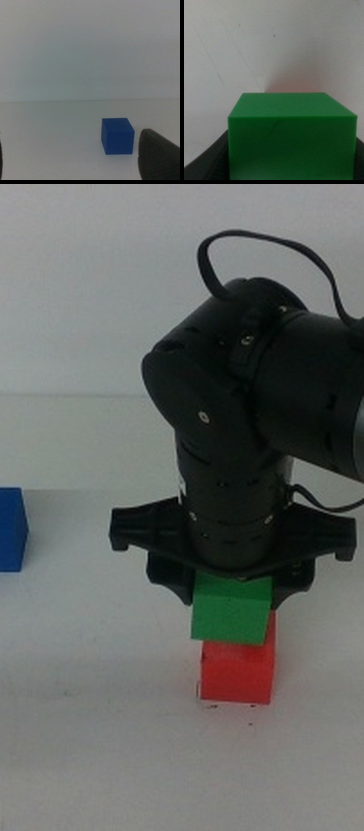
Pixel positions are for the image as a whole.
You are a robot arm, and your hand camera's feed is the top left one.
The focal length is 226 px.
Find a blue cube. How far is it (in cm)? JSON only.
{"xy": [118, 135], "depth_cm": 41.2}
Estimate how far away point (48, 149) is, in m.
0.45
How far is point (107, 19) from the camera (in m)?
0.57
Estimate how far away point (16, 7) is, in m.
0.56
